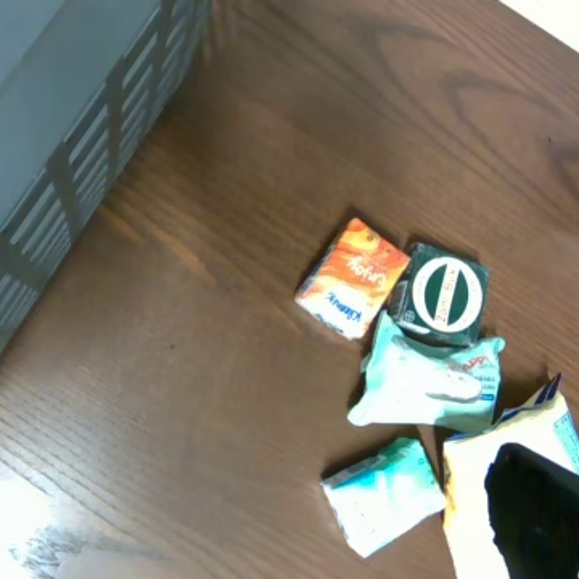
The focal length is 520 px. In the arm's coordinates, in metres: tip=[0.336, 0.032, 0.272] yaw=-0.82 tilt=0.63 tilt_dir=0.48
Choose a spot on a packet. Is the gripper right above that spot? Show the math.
Packet: at (385, 496)
Going straight down, the gripper lands at: (153, 397)
Error right in the picture ≈ 0.155 m
Error up in the picture ≈ -0.064 m
Picture right, in the arm's axes = (cos(yaw), sin(yaw)) = (cos(-0.82), sin(-0.82)) = (0.682, -0.731)
Picture up, in the arm's axes = (-sin(yaw), cos(yaw)) = (0.731, 0.682)
Move = error right × picture right + error up × picture up = 0.155 × (0.682, -0.731) + (-0.064) × (0.731, 0.682) = (0.059, -0.157) m
Goal = tip + move = (0.336, 0.032) + (0.059, -0.157) = (0.395, -0.125) m
Length of the move = √(0.059² + (-0.157)²) = 0.168 m
Lined up (within 0.02 m)? 0.168 ≥ 0.02, so no
